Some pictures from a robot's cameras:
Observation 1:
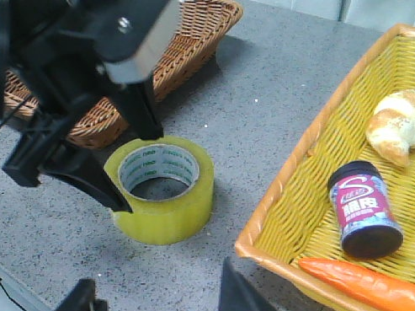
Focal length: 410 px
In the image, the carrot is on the right.
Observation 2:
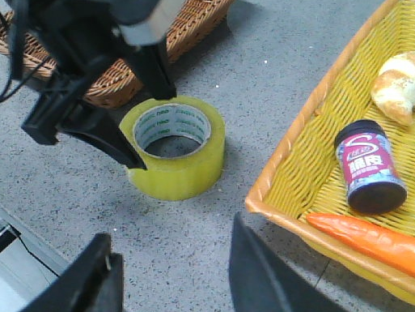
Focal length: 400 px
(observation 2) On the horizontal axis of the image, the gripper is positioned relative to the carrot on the left.
